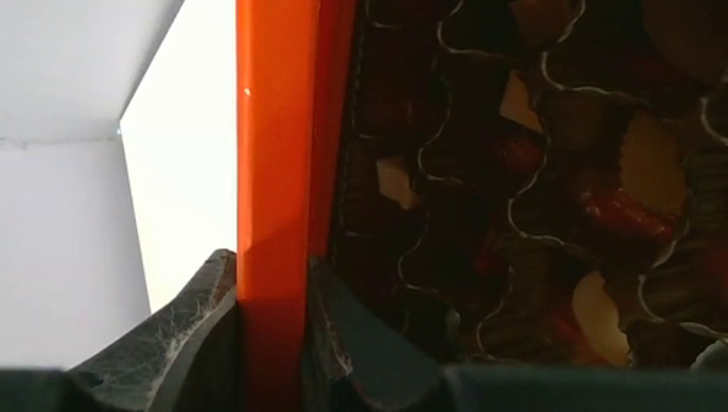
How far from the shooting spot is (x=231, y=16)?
0.461 m

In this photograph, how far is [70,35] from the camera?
1.877ft

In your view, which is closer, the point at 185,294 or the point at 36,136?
the point at 185,294

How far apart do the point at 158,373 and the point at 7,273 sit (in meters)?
0.853

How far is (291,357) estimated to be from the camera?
10.3 centimetres

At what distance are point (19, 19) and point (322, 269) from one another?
1.739ft

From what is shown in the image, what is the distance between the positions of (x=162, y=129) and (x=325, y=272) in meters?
0.587

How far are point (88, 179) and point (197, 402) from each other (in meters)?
0.905

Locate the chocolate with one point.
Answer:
(655, 166)

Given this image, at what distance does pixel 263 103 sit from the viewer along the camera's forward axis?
0.088m

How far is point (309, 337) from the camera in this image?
102mm

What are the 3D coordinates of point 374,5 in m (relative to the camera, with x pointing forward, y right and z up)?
(0.210, 0.003, 0.068)

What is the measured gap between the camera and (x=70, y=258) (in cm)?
83.7

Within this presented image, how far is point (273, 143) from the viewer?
0.090m

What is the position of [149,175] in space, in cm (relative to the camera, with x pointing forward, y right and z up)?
(73.4, -26.2, 3.7)

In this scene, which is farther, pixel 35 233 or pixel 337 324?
pixel 35 233

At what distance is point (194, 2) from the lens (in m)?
0.530
